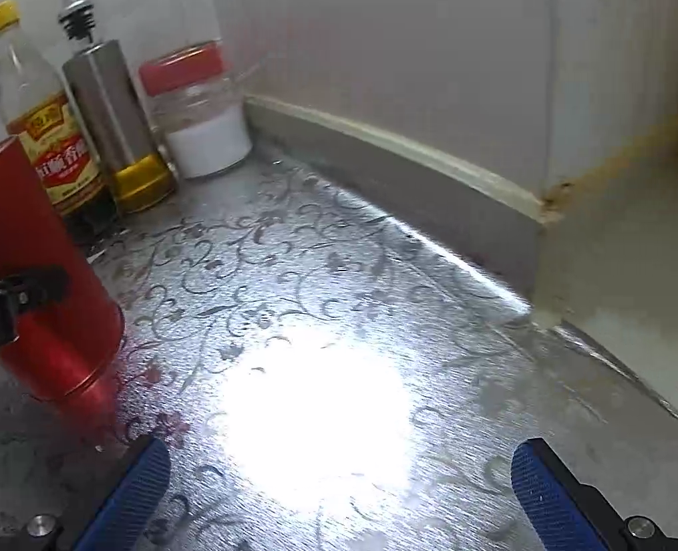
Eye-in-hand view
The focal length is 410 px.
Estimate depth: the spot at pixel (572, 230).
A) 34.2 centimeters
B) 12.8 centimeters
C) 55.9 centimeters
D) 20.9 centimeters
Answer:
D)
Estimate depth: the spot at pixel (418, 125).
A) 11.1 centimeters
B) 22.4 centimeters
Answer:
B)
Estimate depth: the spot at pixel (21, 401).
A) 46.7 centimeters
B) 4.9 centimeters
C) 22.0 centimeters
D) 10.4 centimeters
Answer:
C)
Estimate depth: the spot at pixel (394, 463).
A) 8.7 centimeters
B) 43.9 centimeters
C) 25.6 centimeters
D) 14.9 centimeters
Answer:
D)
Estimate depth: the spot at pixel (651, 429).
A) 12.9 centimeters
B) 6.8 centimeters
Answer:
A)
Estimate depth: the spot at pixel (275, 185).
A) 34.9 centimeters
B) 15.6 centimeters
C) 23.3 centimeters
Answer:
A)
